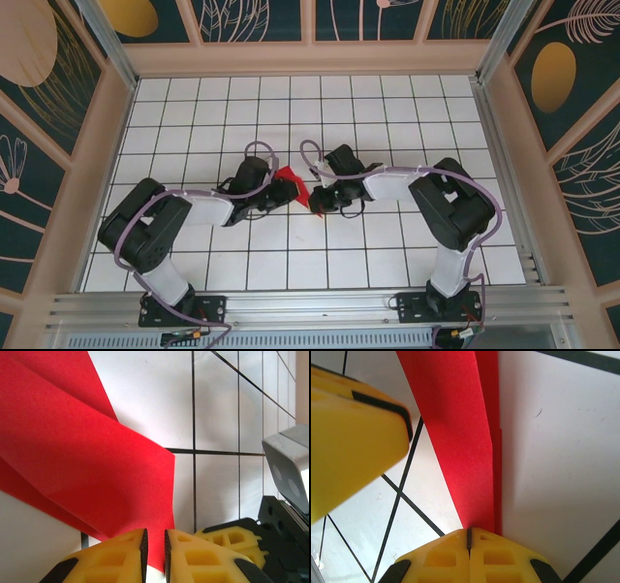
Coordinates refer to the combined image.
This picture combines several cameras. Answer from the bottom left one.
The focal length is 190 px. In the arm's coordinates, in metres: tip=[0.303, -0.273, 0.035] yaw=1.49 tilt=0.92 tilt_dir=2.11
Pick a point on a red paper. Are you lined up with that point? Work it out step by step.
Red paper: pixel (87, 462)
Where the gripper would land if it went straight down: (125, 527)
Offset right in the picture ≈ -0.024 m
Offset up in the picture ≈ 0.037 m
Picture right, in the arm's axes = (cos(yaw), sin(yaw)) = (cos(1.49), sin(1.49)) = (0.081, 0.997)
Picture up, in the arm's axes = (-sin(yaw), cos(yaw)) = (-0.997, 0.081)
Move = offset right × picture right + offset up × picture up = -0.024 × (0.081, 0.997) + 0.037 × (-0.997, 0.081) = (-0.039, -0.021) m
Target = tip + move = (0.303, -0.273) + (-0.039, -0.021) = (0.264, -0.294) m
Distance to move = √((-0.039)² + (-0.021)²) = 0.044 m
Lined up (within 0.02 m)? 0.044 ≥ 0.02, so no
